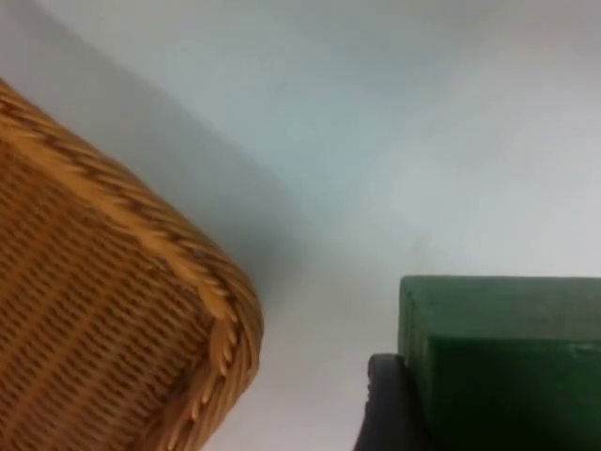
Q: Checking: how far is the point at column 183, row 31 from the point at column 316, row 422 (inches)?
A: 8.6 inches.
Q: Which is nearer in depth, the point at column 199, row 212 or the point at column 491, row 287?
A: The point at column 491, row 287.
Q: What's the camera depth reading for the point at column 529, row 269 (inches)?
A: 10.7 inches.
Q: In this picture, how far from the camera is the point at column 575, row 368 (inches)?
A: 3.5 inches.
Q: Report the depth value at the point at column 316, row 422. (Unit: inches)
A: 11.3 inches.
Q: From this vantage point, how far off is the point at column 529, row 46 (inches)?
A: 10.9 inches.
